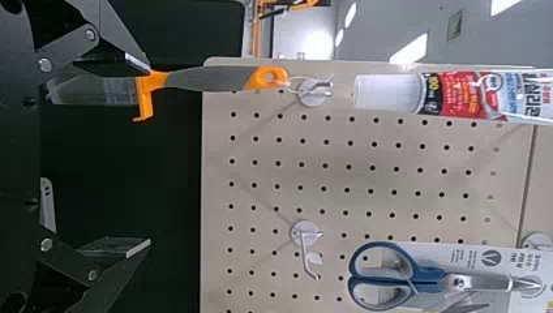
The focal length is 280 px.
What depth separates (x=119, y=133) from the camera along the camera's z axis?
36.2 centimetres

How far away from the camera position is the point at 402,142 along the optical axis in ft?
1.11

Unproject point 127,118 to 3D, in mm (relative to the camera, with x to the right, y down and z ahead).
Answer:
(-193, -54, 360)

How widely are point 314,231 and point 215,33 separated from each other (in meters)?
0.29

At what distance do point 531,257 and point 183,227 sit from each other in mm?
376

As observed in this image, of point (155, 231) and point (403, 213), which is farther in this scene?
point (155, 231)

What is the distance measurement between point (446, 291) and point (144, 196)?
357 mm

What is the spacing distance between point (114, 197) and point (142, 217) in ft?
0.15

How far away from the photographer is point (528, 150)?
1.096ft

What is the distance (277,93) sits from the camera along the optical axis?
1.116 feet

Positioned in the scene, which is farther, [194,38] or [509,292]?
[194,38]

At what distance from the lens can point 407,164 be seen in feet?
1.12

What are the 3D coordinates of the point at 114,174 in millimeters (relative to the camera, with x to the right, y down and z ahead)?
(-215, 19, 369)

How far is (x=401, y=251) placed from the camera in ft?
0.86

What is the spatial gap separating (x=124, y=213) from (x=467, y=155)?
1.444 feet

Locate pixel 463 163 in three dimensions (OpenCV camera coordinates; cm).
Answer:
(22.3, 0.5, 33.8)

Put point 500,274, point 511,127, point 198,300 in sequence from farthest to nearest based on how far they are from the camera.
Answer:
point 198,300, point 511,127, point 500,274

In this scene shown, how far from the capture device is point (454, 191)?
34.2cm

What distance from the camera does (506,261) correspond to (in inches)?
10.18

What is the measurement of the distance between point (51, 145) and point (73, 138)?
0.03 meters

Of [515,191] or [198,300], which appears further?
[198,300]

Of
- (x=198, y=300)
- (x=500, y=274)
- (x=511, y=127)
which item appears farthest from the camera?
(x=198, y=300)

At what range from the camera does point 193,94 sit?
358 millimetres
